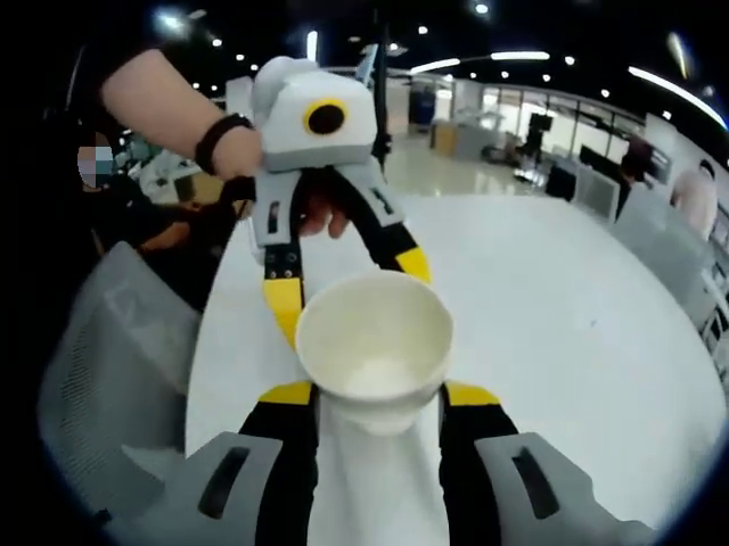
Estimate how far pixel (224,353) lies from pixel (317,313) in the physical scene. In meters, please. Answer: Roughly 0.219 meters.
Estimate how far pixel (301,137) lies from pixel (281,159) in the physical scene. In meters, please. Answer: Roughly 0.023 meters.
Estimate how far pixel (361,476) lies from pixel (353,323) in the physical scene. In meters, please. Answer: Roughly 0.149 meters.
